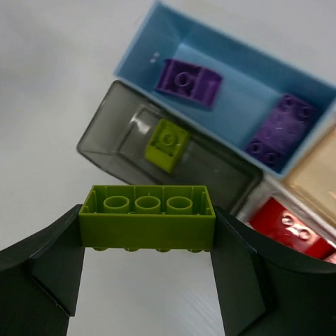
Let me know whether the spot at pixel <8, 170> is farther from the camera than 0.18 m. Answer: yes
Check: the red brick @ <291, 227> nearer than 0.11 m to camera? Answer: no
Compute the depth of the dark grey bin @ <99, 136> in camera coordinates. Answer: Maybe 0.285 m.
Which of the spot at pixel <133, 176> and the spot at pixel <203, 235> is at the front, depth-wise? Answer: The closer one is the spot at pixel <203, 235>.
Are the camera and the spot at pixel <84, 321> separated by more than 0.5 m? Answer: no
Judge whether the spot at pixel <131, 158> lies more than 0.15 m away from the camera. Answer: yes
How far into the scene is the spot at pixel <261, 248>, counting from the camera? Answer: Roughly 0.087 m.
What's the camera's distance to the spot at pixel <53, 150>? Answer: The depth is 0.352 m.
